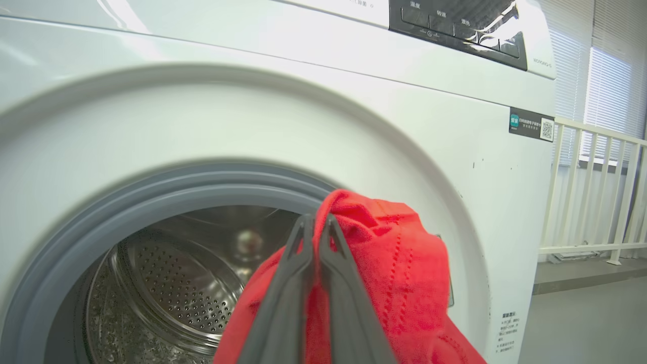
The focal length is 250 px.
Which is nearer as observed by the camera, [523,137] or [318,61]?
[318,61]

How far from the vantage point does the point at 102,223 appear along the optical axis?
0.150 metres

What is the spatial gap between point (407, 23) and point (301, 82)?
9.6 cm

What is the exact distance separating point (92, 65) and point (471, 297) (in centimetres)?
33.9

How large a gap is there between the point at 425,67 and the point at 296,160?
0.395 ft

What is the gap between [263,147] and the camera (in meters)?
0.171

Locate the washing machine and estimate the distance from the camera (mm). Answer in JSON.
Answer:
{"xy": [252, 115], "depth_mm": 166}

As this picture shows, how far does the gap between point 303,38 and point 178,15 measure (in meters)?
0.074

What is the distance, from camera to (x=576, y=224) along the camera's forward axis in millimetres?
1134

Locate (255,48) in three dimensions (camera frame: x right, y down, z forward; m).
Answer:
(-0.042, -0.080, 0.152)

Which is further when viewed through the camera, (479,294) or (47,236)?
(479,294)

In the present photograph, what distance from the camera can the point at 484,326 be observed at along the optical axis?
0.759ft

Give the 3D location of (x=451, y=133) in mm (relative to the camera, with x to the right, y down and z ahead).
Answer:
(104, -35, 198)

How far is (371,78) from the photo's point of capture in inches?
6.90

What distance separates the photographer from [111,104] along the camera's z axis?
0.139 metres

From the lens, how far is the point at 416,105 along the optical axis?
18.7 cm

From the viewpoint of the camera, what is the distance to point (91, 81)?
0.130 meters
